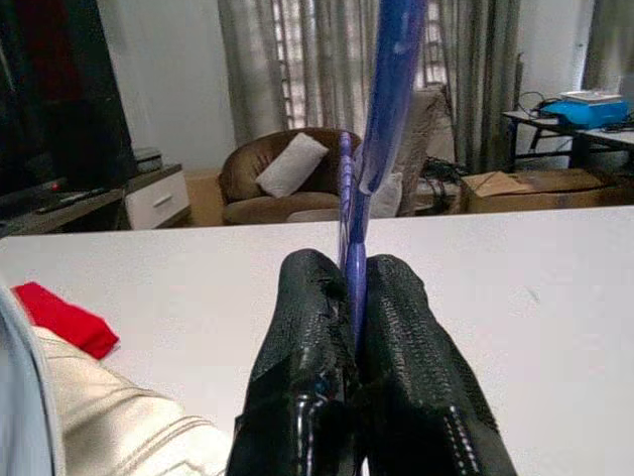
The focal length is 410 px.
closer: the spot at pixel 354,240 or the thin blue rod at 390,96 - The thin blue rod at 390,96
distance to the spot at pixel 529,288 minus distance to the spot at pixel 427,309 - 13 inches
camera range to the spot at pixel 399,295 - 3 inches
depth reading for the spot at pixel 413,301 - 3 inches
